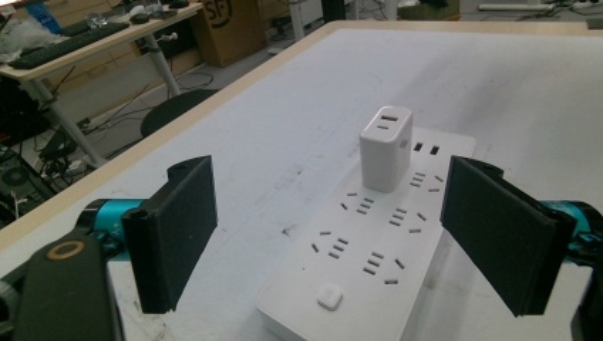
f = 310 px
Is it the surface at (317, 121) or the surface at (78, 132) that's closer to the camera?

The surface at (317, 121).

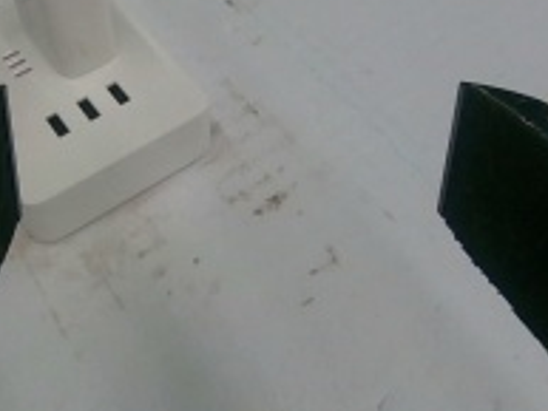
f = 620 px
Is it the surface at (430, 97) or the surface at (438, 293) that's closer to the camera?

The surface at (438, 293).

